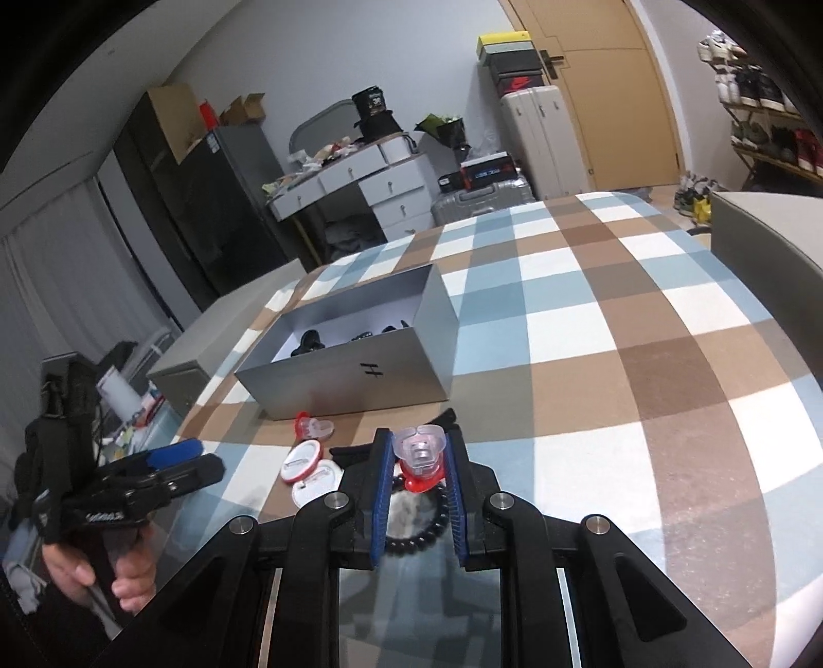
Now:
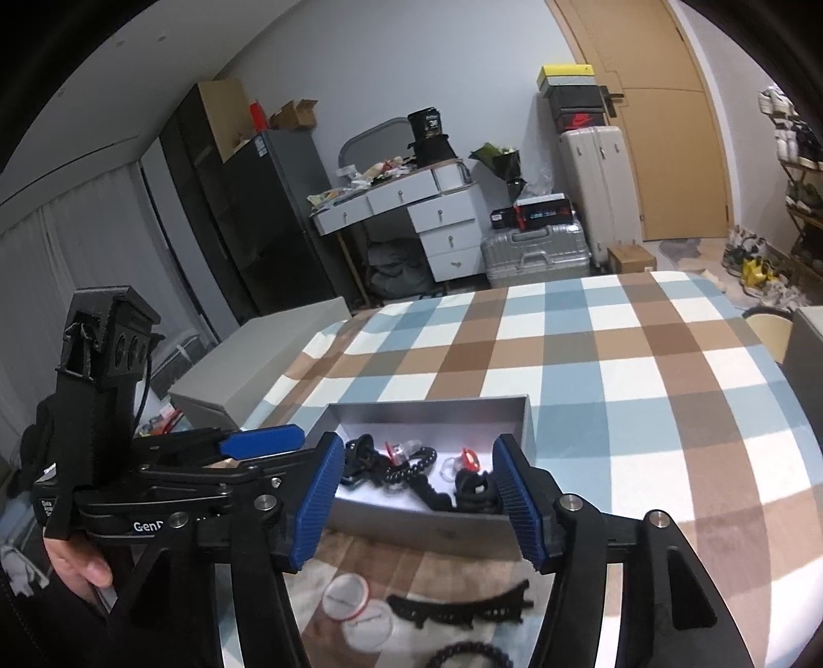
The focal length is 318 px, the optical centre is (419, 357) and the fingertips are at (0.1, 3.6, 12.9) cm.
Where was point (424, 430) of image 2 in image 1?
[360, 316]
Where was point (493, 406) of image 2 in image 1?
[408, 280]
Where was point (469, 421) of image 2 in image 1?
[393, 299]
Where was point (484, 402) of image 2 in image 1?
[401, 277]
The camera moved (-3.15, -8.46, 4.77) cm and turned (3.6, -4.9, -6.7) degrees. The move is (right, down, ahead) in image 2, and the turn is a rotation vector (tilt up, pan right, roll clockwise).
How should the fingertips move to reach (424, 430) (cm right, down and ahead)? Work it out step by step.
Match in image 1: (360, 316)
Lens distortion: small
Corrected for the turn = (360, 316) rotated by (-3.6, 4.9, 6.7) degrees = (392, 332)
Shift in y = 332 - 430 = -98 px
Pixels from centre = 332 - 357 = -25 px
Depth = (focal length × move down - pixels from centre × move ahead) / shift = (318 × (-8.46) - (-25) × 4.77) / (-98) = (-2690.28 - (-119.25)) / (-98) = -2571.03 / (-98) = 26.2 cm
Right of the camera ≈ 0.4 cm
Down from the camera ≈ 6.2 cm
From the fingertips = (right, down, depth) - fingertips = (0.4, 6.2, 26.2) - (0.1, 3.6, 12.9) = (0.3, 2.6, 13.3) cm
Between the fingers? no
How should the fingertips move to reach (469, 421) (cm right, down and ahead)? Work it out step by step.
Match in image 1: (393, 299)
Lens distortion: small
Corrected for the turn = (393, 299) rotated by (-3.6, 4.9, 6.7) degrees = (426, 319)
Shift in y = 319 - 421 = -102 px
Pixels from centre = 319 - 357 = -38 px
Depth = (focal length × move down - pixels from centre × move ahead) / shift = (318 × (-8.46) - (-38) × 4.77) / (-102) = (-2690.28 - (-181.26)) / (-102) = -2509.02 / (-102) = 24.6 cm
Right of the camera ≈ 3.9 cm
Down from the camera ≈ 5.1 cm
From the fingertips = (right, down, depth) - fingertips = (3.9, 5.1, 24.6) - (0.1, 3.6, 12.9) = (3.8, 1.5, 11.7) cm
Between the fingers? no
